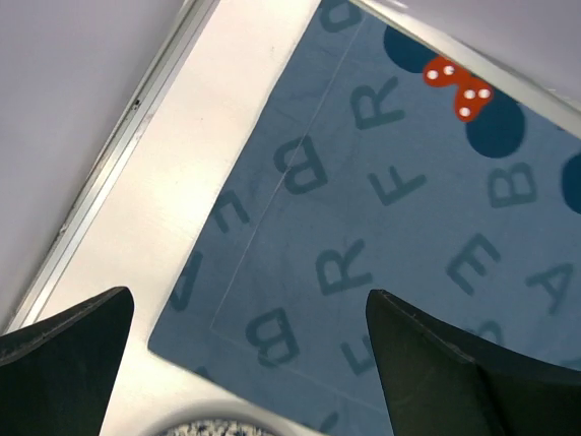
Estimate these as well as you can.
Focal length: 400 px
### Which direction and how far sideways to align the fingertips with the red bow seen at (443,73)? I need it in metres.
0.196 metres right, approximately.

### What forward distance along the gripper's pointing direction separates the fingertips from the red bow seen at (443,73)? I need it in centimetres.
The red bow seen at (443,73) is 33.3 centimetres ahead.

